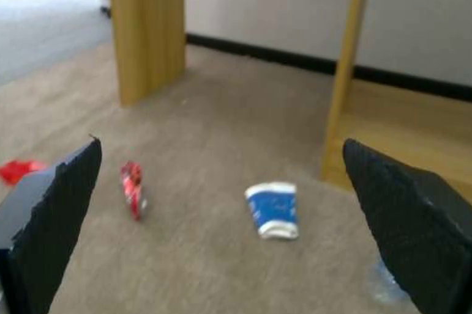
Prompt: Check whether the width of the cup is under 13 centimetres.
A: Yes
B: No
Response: A

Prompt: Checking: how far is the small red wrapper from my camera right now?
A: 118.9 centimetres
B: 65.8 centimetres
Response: B

